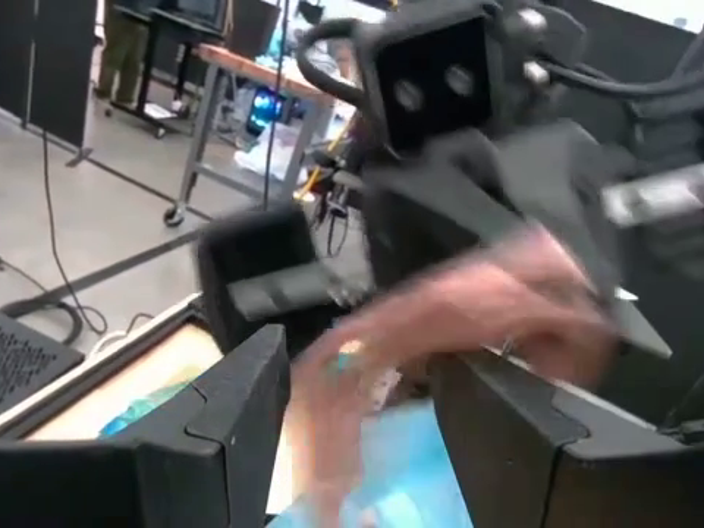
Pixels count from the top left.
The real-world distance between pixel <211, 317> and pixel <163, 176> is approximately 349.2 cm.
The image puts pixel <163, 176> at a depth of 333.7 cm.
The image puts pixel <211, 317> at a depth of 16.6 cm.
